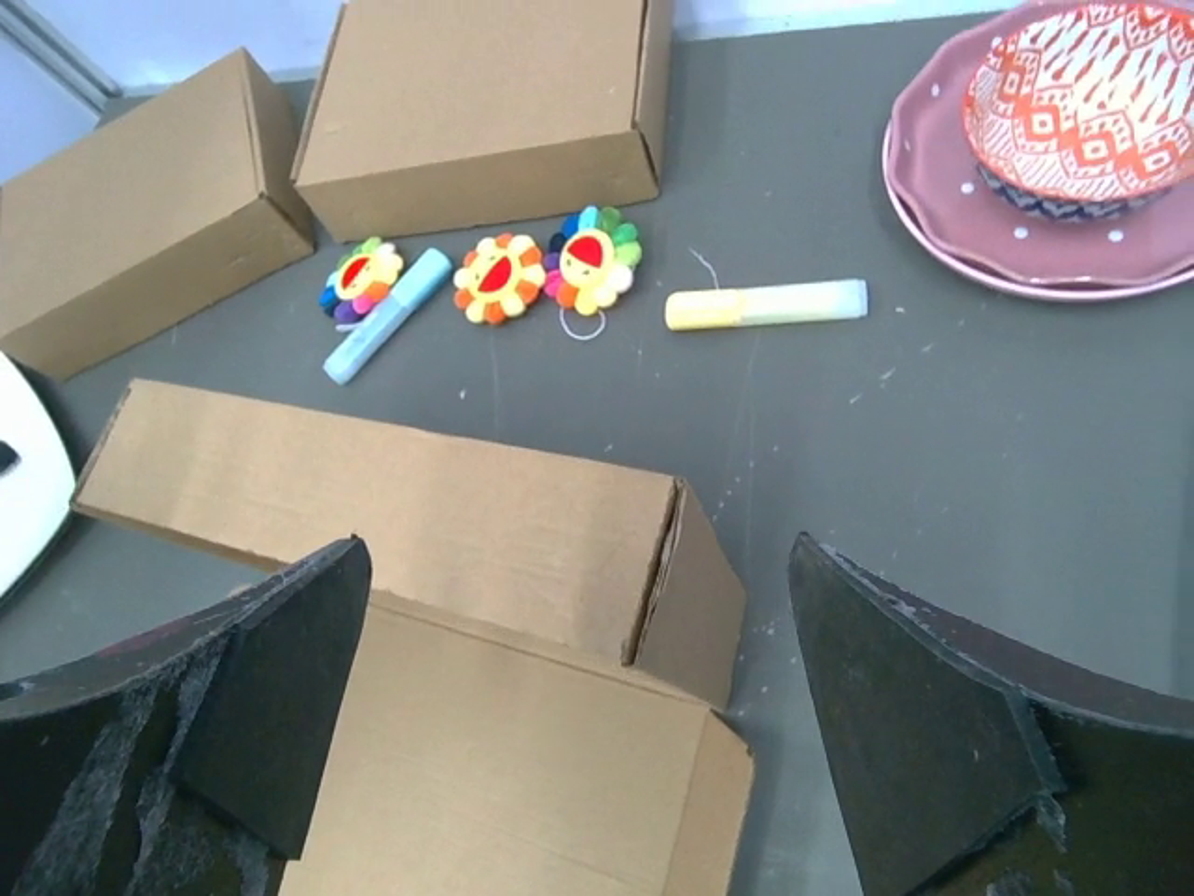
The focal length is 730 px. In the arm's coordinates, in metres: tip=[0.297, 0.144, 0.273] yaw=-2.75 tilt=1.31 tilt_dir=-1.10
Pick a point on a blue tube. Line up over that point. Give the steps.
Blue tube: at (430, 271)
Spot straight below the gripper: (678, 646)
Gap right in the picture ≈ -0.186 m
Gap up in the picture ≈ 0.289 m
Picture right, in the arm's axes = (cos(yaw), sin(yaw)) = (cos(-2.75), sin(-2.75)) = (-0.924, -0.382)
Picture up, in the arm's axes = (-sin(yaw), cos(yaw)) = (0.382, -0.924)
Move = gap right × picture right + gap up × picture up = -0.186 × (-0.924, -0.382) + 0.289 × (0.382, -0.924) = (0.282, -0.196) m
Goal = tip + move = (0.297, 0.144) + (0.282, -0.196) = (0.579, -0.052) m
Length of the move = √(0.282² + (-0.196)²) = 0.343 m
Lined up before moving (within 0.02 m)? 0.343 ≥ 0.02, so no
